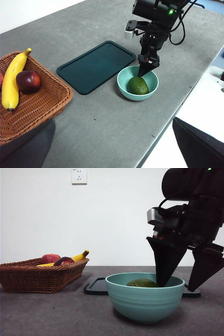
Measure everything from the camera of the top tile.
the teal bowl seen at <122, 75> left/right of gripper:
right
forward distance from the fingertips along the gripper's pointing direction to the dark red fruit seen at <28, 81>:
12.3 inches
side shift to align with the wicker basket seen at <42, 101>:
8.3 inches to the left
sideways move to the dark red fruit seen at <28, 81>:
9.4 inches to the left
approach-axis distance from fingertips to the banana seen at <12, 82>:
12.6 inches
